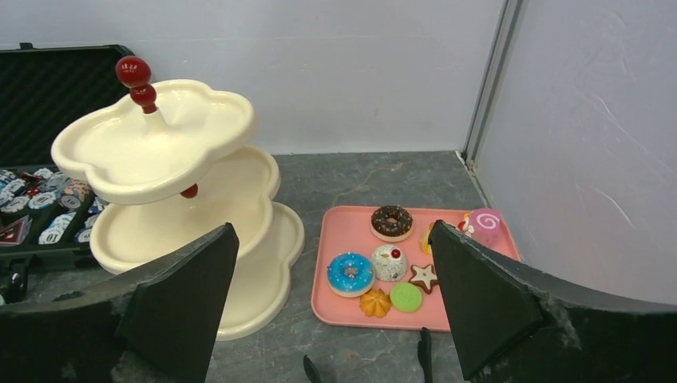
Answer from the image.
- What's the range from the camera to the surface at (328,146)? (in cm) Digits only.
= 77.3
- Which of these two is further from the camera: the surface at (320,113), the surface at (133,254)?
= surface at (320,113)
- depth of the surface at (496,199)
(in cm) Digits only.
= 66.2
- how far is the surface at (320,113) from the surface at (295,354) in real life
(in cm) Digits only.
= 46.9
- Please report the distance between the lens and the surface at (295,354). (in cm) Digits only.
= 43.0
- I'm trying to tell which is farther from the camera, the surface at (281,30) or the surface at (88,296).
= surface at (281,30)
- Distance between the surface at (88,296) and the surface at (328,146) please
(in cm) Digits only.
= 71.2
